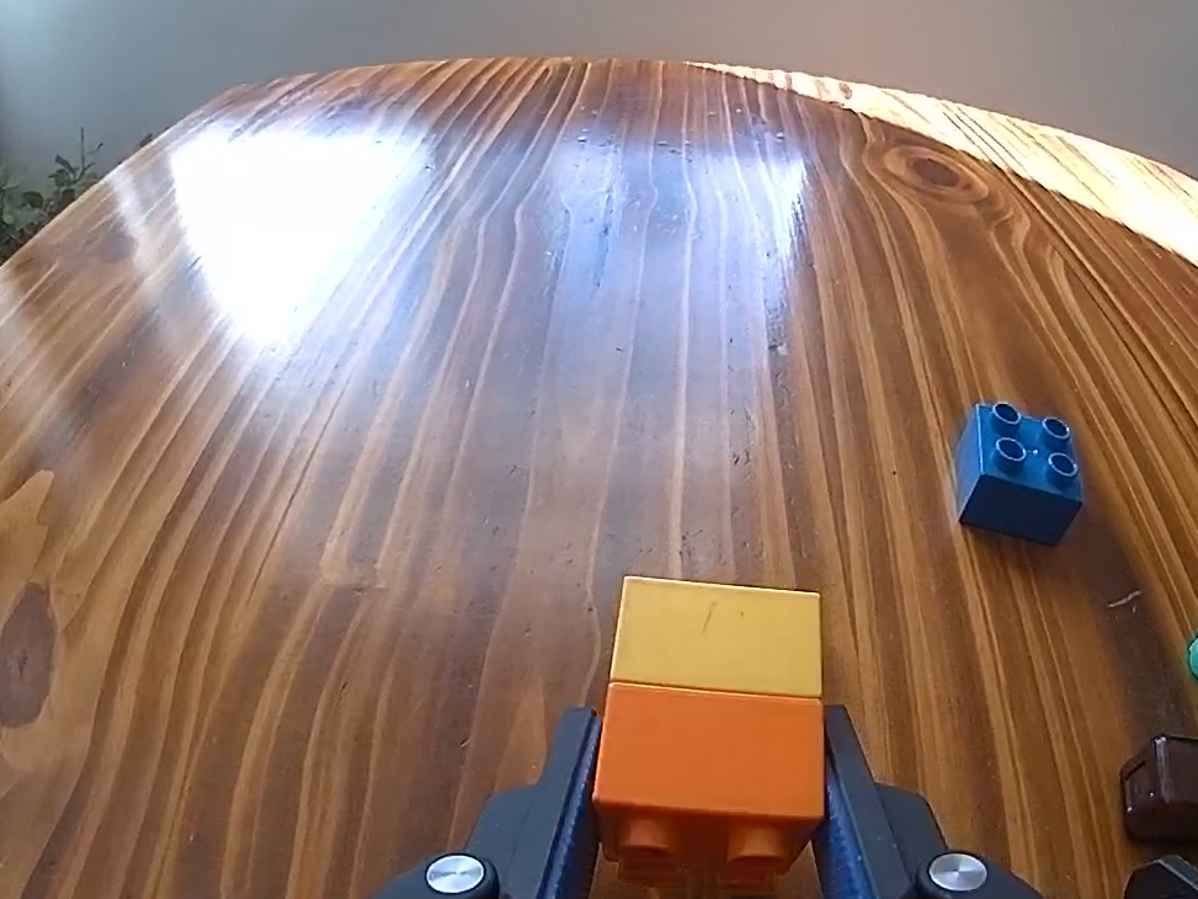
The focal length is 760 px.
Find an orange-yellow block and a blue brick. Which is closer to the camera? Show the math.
Orange-yellow block: at (712, 781), depth ~ 9.7 cm
Blue brick: at (1020, 482), depth ~ 18.5 cm
Comparison: 9.7 < 18.5
Closer: orange-yellow block
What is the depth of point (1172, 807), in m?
0.133
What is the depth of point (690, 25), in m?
0.887
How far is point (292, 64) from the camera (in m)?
0.875
